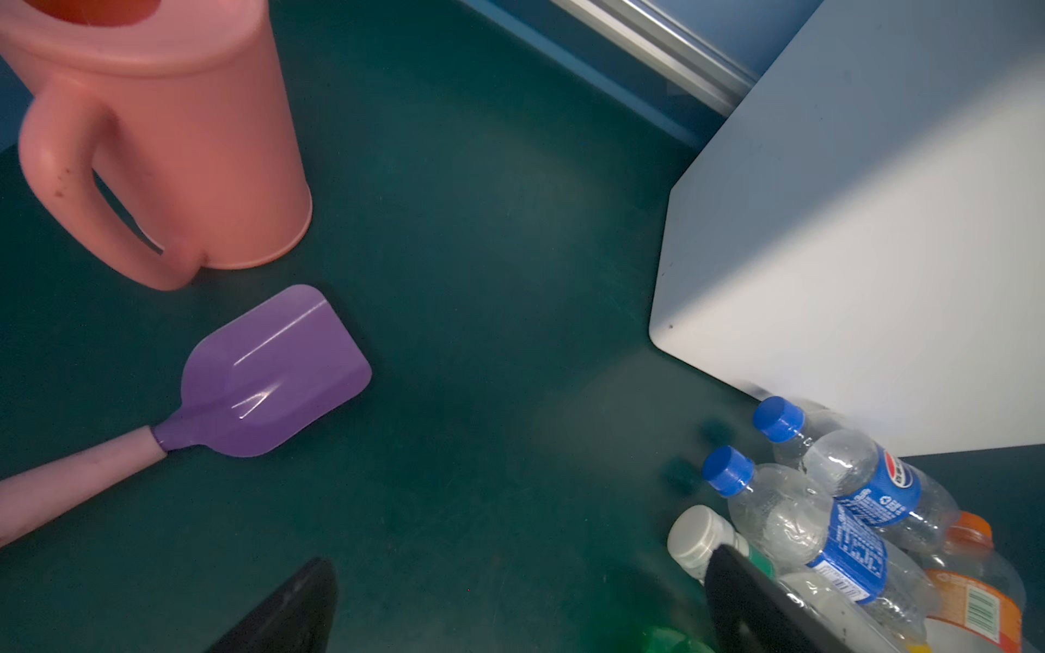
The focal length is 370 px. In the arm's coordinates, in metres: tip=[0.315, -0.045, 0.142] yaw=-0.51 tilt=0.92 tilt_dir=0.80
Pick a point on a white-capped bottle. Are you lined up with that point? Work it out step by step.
White-capped bottle: at (698, 537)
Going straight down, the gripper lands at: (435, 546)
Gap right in the picture ≈ 0.157 m
Gap up in the picture ≈ 0.003 m
Picture right, in the arm's axes = (cos(yaw), sin(yaw)) = (cos(-0.51), sin(-0.51)) = (0.873, -0.488)
Picture up, in the arm's axes = (-sin(yaw), cos(yaw)) = (0.488, 0.873)
Move = gap right × picture right + gap up × picture up = 0.157 × (0.873, -0.488) + 0.003 × (0.488, 0.873) = (0.139, -0.074) m
New position = tip + move = (0.315, -0.045) + (0.139, -0.074) = (0.454, -0.119) m
Distance to move = √(0.139² + (-0.074)²) = 0.157 m
Lined up (within 0.02 m)? 0.157 ≥ 0.02, so no
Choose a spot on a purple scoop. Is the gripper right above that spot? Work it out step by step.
Purple scoop: at (271, 373)
Going straight down, the gripper lands at: (435, 546)
Gap right in the picture ≈ -0.096 m
Gap up in the picture ≈ 0.080 m
Picture right, in the arm's axes = (cos(yaw), sin(yaw)) = (cos(-0.51), sin(-0.51)) = (0.873, -0.488)
Picture up, in the arm's axes = (-sin(yaw), cos(yaw)) = (0.488, 0.873)
Move = gap right × picture right + gap up × picture up = -0.096 × (0.873, -0.488) + 0.080 × (0.488, 0.873) = (-0.045, 0.117) m
New position = tip + move = (0.315, -0.045) + (-0.045, 0.117) = (0.270, 0.072) m
Distance to move = √((-0.045)² + 0.117²) = 0.125 m
Lined up (within 0.02 m)? 0.125 ≥ 0.02, so no
